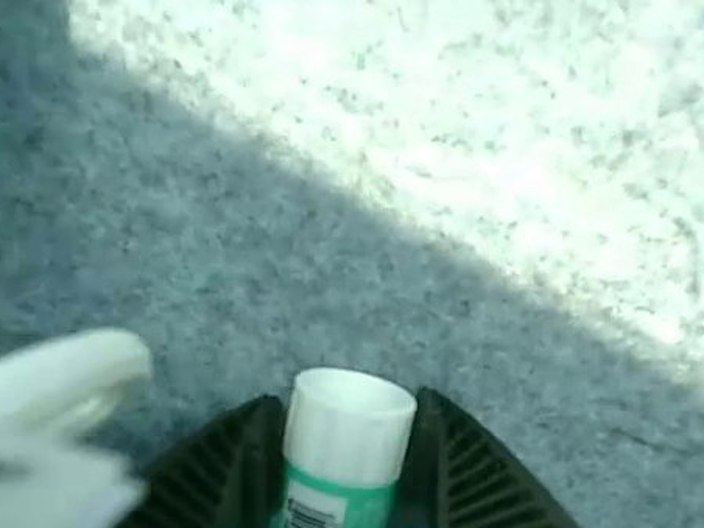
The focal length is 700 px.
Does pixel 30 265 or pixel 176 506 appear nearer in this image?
pixel 176 506

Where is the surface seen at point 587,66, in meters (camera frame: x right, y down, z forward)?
(0.035, -0.029, 0.107)

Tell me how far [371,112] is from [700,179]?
0.166ft

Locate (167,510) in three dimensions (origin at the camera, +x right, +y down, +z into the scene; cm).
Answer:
(-2.5, 3.3, 9.4)

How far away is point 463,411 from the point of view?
114 millimetres

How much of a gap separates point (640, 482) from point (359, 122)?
74 millimetres

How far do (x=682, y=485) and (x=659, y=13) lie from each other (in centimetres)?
7.4

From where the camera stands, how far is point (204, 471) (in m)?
0.10

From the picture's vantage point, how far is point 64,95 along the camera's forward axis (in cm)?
11.3

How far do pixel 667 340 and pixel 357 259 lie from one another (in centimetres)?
5.0

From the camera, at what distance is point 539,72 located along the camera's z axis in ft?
0.35

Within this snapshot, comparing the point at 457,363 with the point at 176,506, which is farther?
the point at 457,363

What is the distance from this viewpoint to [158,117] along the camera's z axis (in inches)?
4.43

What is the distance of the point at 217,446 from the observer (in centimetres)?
10.6

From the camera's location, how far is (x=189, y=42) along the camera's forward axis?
0.11m

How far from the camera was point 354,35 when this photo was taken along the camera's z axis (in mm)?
108

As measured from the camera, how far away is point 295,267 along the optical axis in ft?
0.38

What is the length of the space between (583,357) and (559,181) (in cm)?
2.8

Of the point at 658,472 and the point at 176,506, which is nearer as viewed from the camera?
the point at 176,506

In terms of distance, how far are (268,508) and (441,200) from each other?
0.187ft

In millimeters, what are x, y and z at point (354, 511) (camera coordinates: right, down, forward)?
(0, 39, 108)
